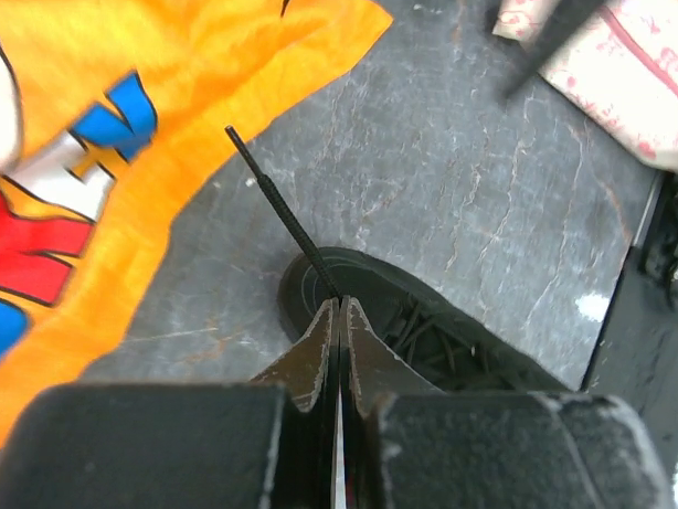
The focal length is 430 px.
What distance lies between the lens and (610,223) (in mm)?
445

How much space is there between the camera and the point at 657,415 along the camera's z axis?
403 millimetres

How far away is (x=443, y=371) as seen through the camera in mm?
271

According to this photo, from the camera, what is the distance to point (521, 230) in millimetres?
417

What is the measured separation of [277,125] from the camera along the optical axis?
1.246 ft

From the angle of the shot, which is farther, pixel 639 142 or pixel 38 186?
pixel 639 142

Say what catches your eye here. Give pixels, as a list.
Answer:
- thin black lace [279,204]

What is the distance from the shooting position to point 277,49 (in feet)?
1.168

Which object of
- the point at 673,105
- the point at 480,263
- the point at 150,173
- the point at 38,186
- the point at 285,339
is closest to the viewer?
the point at 38,186

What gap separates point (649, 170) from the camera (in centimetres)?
47.6

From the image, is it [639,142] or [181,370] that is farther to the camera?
[639,142]

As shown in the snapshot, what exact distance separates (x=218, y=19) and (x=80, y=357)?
0.812ft

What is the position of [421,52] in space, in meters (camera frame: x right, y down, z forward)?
(0.083, -0.205, 0.435)

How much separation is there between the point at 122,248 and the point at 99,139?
0.229ft

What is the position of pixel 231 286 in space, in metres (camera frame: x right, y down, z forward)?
(-0.084, 0.025, 0.341)

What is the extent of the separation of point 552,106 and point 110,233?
44.5cm

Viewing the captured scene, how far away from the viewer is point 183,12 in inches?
11.37

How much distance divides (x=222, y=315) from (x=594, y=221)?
1.241 feet
